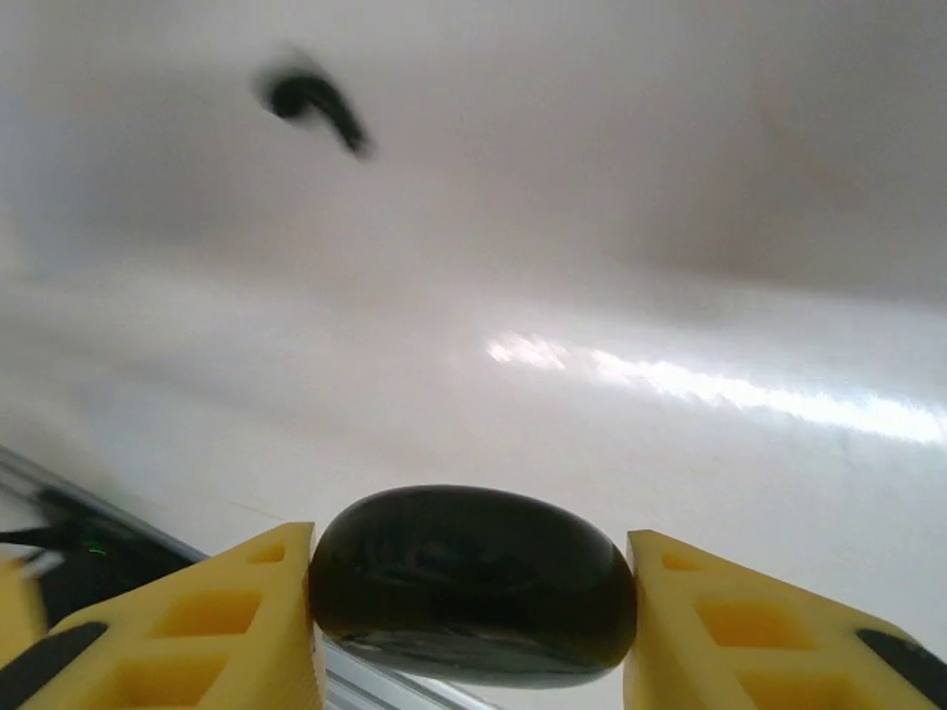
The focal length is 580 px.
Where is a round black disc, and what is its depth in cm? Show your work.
Pixel: (474, 592)
Edge pixels: (311, 564), (636, 606)
Span in the image = sqrt((636 - 311)**2 + (606 - 564)**2) = 328 px
Real span ~ 4.4 cm
Depth = focal length * real span / span in the image = 580 * 4.4 / 328 = 7.8 cm
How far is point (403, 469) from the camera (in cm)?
21.5
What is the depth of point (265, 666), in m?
0.06
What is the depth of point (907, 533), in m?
0.13
